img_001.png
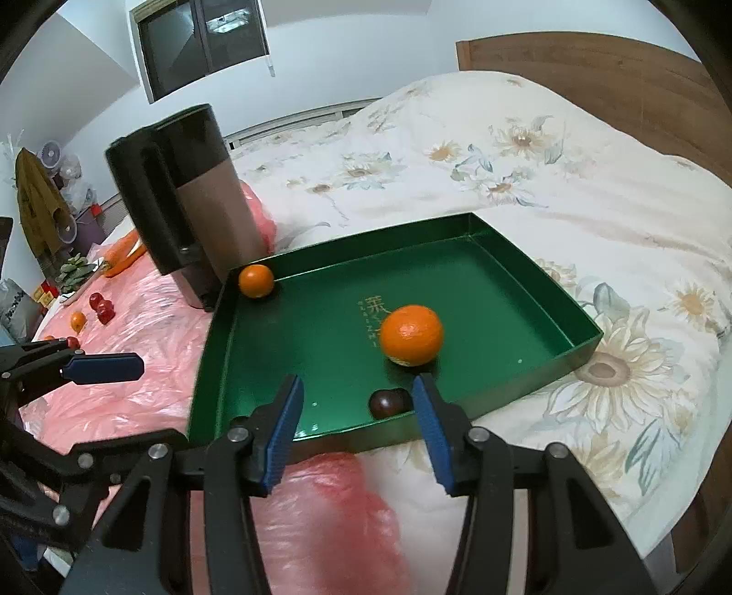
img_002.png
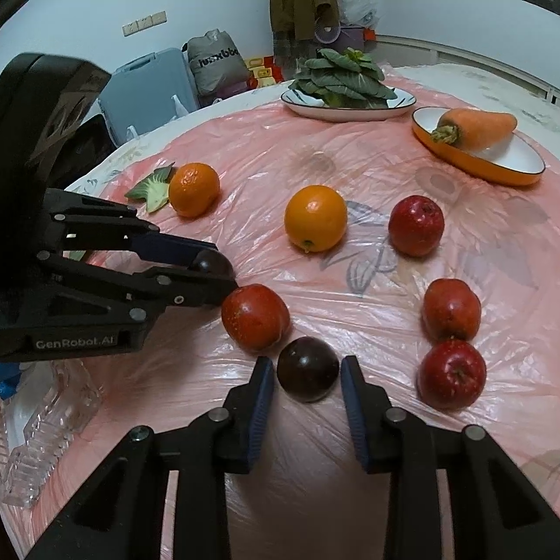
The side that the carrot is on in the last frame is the right.
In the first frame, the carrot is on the left.
